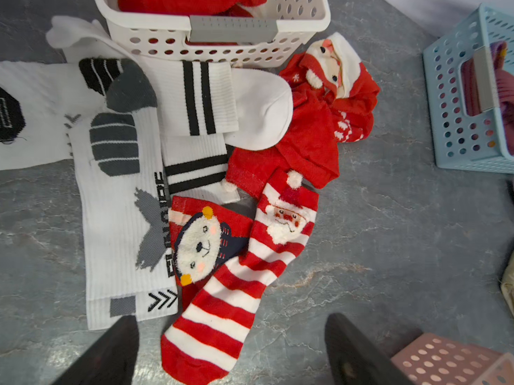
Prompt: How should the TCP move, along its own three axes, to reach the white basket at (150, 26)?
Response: Left: 5.6 centimeters, up: 11.4 centimeters, forward: 14.6 centimeters

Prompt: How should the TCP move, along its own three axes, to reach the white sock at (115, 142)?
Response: Left: 10.3 centimeters, up: 3.0 centimeters, forward: 15.4 centimeters

